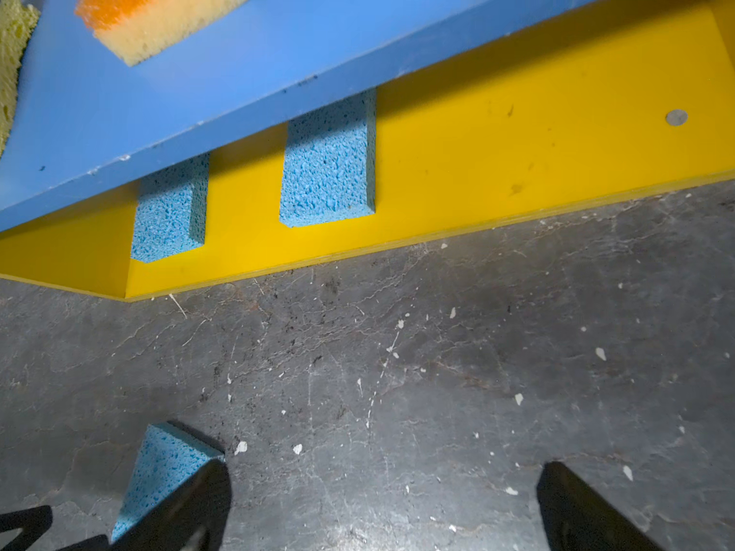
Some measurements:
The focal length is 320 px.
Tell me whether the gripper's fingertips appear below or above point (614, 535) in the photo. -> Above
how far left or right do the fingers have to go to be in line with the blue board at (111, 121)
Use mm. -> Left 124 mm
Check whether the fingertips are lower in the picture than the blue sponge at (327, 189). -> Yes
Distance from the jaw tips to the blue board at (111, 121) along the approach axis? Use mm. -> 96 mm
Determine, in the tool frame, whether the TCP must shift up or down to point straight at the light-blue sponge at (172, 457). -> Down
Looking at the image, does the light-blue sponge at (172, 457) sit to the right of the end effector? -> No
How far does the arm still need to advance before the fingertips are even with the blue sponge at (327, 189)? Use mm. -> 183 mm
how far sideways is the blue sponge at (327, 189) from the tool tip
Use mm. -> Left 48 mm
